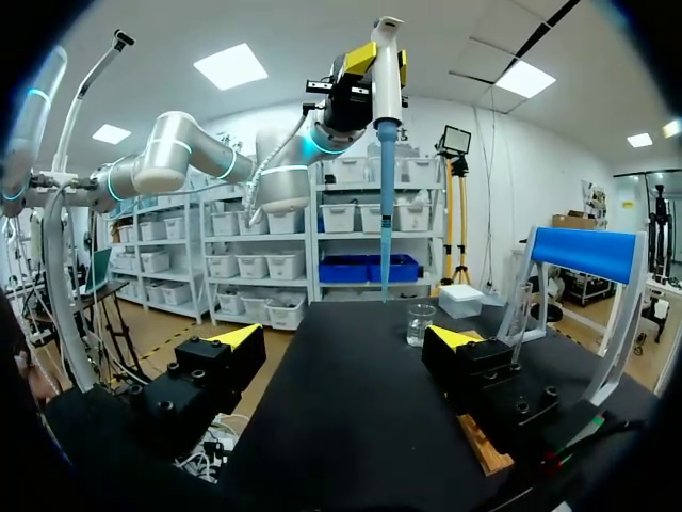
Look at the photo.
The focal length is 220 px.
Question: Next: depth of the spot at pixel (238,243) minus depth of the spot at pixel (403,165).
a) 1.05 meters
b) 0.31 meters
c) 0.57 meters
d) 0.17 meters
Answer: c) 0.57 meters

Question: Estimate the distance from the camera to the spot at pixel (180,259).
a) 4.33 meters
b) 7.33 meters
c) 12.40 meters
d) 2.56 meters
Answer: d) 2.56 meters

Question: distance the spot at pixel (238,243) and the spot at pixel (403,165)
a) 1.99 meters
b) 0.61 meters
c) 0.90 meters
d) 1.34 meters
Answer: a) 1.99 meters

